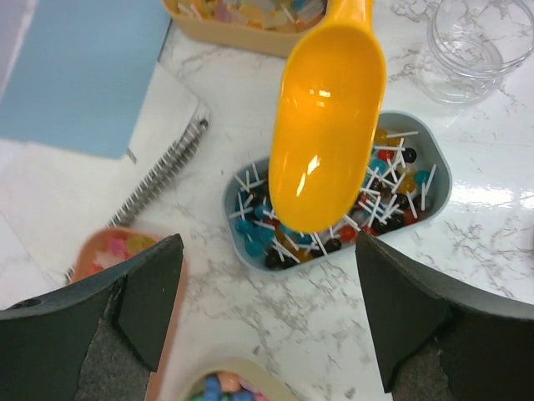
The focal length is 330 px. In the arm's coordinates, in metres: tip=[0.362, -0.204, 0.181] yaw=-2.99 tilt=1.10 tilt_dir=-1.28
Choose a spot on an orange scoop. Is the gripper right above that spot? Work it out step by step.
Orange scoop: pixel (332, 88)
Going straight down, the gripper lands at: (314, 255)
Gap right in the image ~ 0.029 m
Gap up in the image ~ 0.097 m
Image right, in the arm's axes = (cos(yaw), sin(yaw)) = (cos(-2.99), sin(-2.99)) = (-0.989, -0.151)
Image up, in the arm's axes = (-sin(yaw), cos(yaw)) = (0.151, -0.989)
Move = gap right * image right + gap up * image up = 0.029 * (-0.989, -0.151) + 0.097 * (0.151, -0.989) = (-0.014, -0.100) m
Target = tip + move = (0.362, -0.204) + (-0.014, -0.100) = (0.348, -0.304) m
Length of the move = sqrt((-0.014)**2 + (-0.100)**2) = 0.101 m
Lined up (within 0.02 m)? 0.101 >= 0.02, so no
